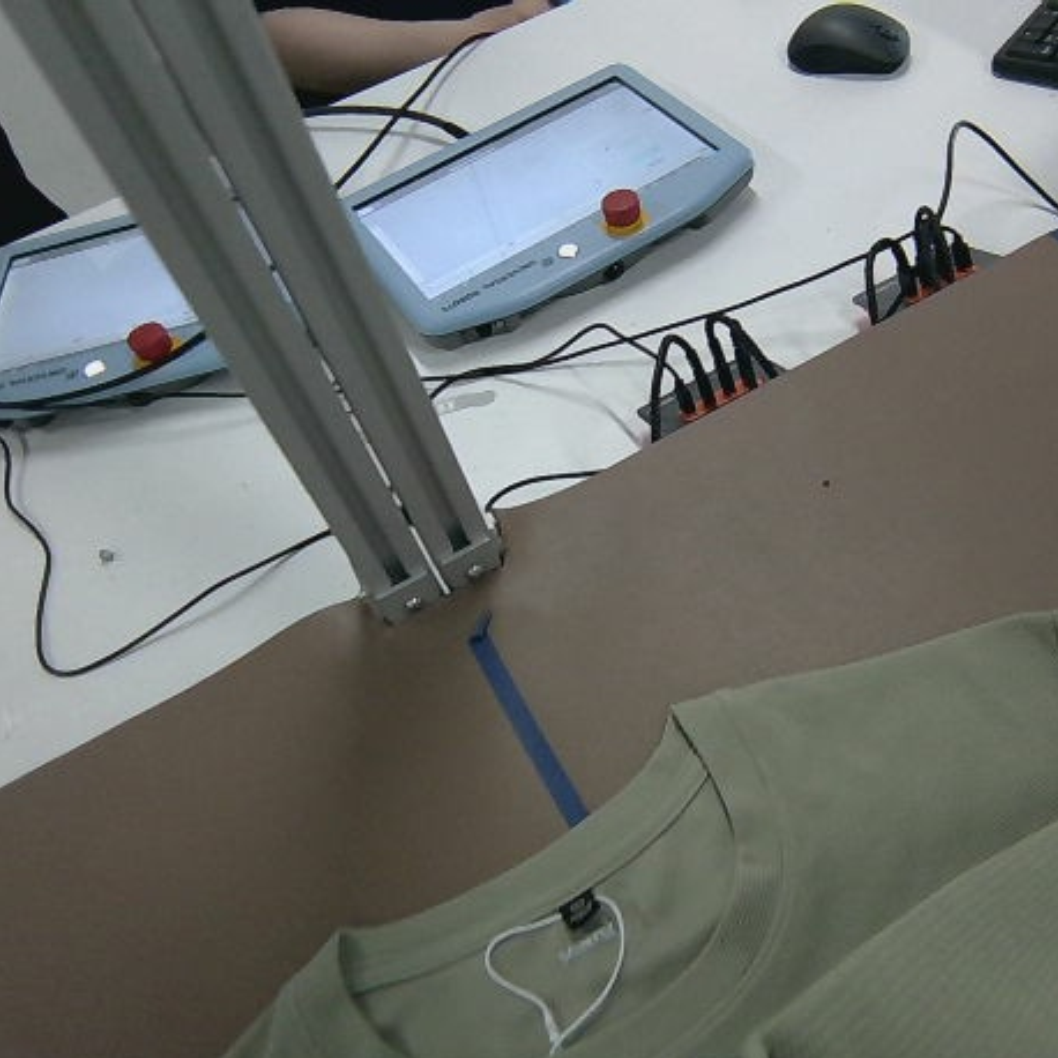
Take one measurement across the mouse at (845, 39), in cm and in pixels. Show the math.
Physical size: about 10.3 cm
Opposite edges: (791, 39), (909, 39)
Size in pixels = 909 - 791 = 118 px
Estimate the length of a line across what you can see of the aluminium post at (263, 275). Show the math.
Physical size: about 6.2 cm
Opposite edges: (196, 317), (349, 223)
Size in pixels = sqrt((349 - 196)^2 + (317 - 223)^2) = 180 px
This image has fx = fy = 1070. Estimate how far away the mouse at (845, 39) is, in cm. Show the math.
Depth = focal length * physical size / size in pixels = 1070 * 10.3 / 118 = 93.4 cm
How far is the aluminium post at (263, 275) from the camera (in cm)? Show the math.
Depth = focal length * physical size / size in pixels = 1070 * 6.2 / 180 = 36.9 cm
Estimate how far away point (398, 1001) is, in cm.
40.5
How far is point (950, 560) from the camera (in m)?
0.49
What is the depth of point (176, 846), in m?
0.46
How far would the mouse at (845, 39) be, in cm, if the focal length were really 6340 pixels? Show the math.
Depth = focal length * physical size / size in pixels = 6340 * 10.3 / 118 = 553.4 cm
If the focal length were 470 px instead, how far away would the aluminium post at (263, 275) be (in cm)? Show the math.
Depth = focal length * physical size / size in pixels = 470 * 6.2 / 180 = 16.2 cm
